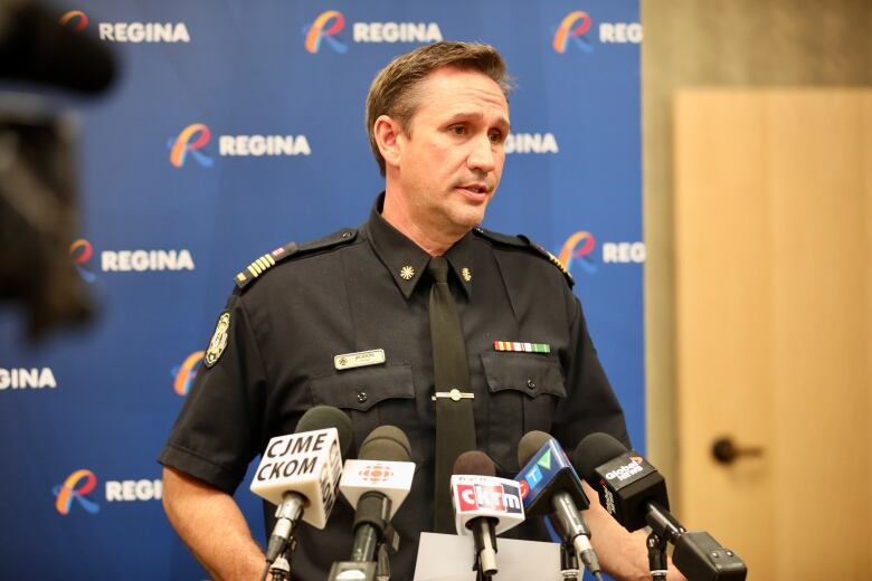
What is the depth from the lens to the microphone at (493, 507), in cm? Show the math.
Opposite edges: (470, 450), (492, 580)
Physical size across the line of sight ≈ 15.5 cm
Apparent size = √((492 − 470)² + (580 − 450)²) = 132 px
Focal length ≈ 2140 px
Distance = focal length × physical size ÷ apparent size = 2140 × 15.5 ÷ 132 = 251.3 cm
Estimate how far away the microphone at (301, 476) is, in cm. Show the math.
Opposite edges: (323, 405), (267, 566)
Physical size across the line of sight ≈ 20.3 cm
Apparent size = √((323 − 267)² + (566 − 405)²) = 170 px
Distance = focal length × physical size ÷ apparent size = 2140 × 20.3 ÷ 170 = 255.5 cm
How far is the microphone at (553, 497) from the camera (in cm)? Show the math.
Opposite edges: (531, 431), (596, 580)
Physical size across the line of sight ≈ 19.6 cm
Apparent size = √((596 − 531)² + (580 − 431)²) = 163 px
Distance = focal length × physical size ÷ apparent size = 2140 × 19.6 ÷ 163 = 257.3 cm
